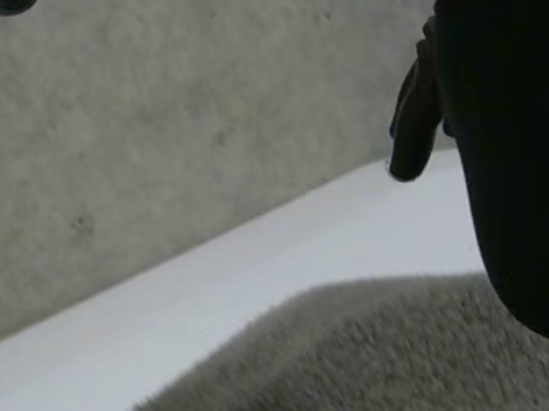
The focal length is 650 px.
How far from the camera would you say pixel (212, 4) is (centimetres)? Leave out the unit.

75.8

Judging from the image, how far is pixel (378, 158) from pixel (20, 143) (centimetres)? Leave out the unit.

50.7

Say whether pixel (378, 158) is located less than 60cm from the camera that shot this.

no

